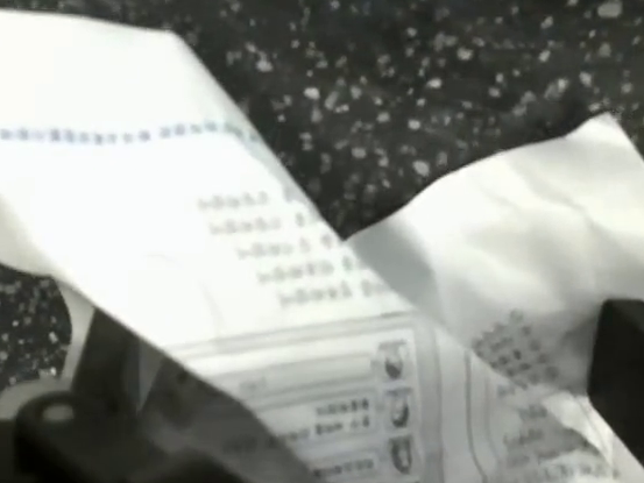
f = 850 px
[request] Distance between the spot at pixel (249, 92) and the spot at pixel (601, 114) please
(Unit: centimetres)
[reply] Just about 6.0cm.
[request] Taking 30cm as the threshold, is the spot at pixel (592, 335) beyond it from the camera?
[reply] Nope.
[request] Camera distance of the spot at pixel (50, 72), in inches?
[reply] I'd say 5.6in.
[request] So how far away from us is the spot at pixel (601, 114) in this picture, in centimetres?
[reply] About 15.0cm from the camera.
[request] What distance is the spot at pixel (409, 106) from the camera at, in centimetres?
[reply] The depth is 15.2cm.
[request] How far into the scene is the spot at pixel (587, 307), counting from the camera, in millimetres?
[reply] Around 164mm.
